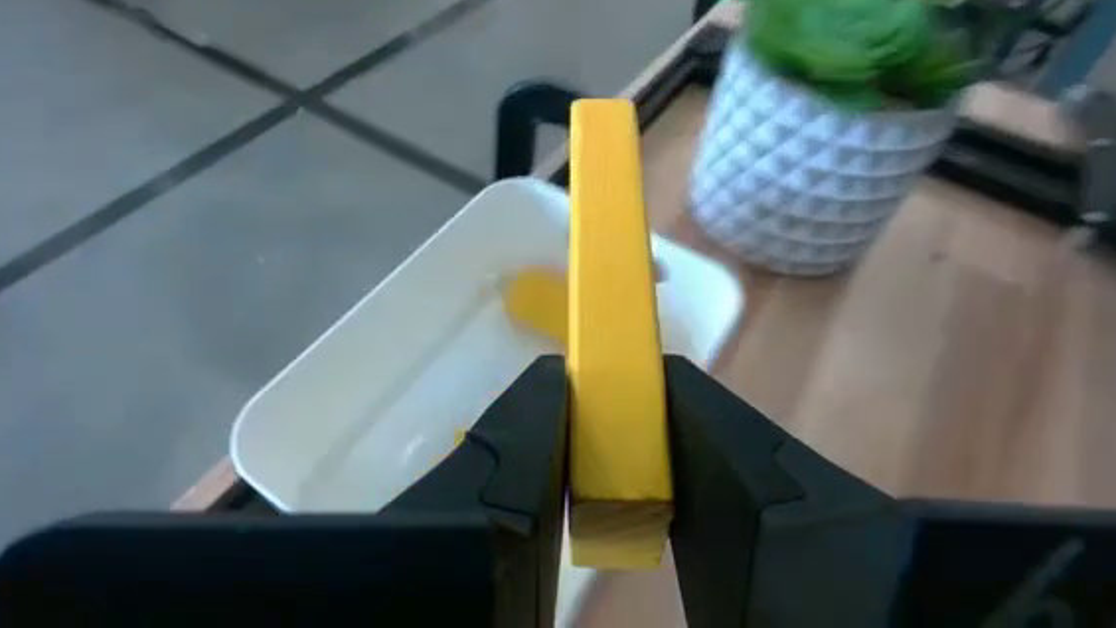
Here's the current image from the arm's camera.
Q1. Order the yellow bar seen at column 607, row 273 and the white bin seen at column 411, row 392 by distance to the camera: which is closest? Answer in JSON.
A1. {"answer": "yellow bar"}

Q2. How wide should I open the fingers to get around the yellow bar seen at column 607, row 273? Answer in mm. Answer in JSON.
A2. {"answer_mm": 15}

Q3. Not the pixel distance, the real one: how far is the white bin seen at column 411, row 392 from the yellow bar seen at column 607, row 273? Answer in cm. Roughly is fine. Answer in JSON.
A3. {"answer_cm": 25}

